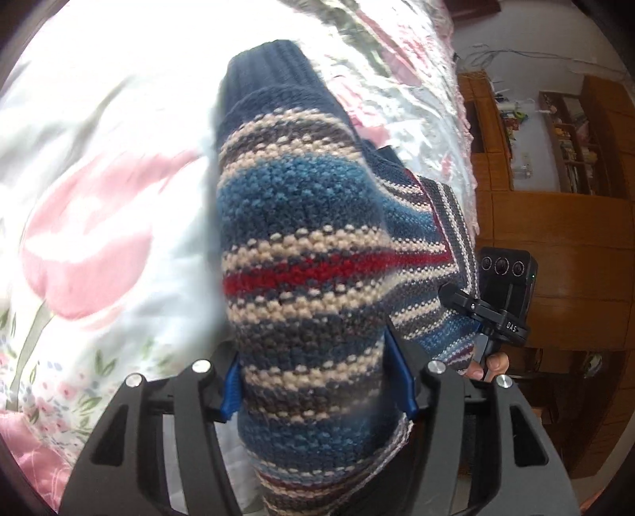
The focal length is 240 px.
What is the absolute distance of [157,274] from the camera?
8.9cm

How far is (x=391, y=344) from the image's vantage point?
0.10 metres

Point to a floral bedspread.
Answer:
(99, 222)

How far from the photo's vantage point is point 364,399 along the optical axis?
0.309 feet

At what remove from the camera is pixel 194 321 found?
0.338ft

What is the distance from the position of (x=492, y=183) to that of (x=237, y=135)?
1.97 m

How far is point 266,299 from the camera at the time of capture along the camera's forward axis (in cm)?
9.0

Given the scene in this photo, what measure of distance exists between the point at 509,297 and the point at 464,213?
0.43 meters

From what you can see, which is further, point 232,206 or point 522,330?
point 522,330

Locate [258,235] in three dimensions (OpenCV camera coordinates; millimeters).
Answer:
(-24, -10, 93)

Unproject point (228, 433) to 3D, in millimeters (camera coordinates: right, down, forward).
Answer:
(-54, 103, 112)

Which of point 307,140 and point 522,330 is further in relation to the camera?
point 522,330

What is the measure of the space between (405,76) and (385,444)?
507 mm

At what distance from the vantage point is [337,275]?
0.09 m

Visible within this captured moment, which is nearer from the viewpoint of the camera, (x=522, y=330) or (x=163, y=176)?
(x=163, y=176)

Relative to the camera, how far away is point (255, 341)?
9.0cm

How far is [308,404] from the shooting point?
0.281ft

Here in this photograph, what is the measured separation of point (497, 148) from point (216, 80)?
2.09 metres
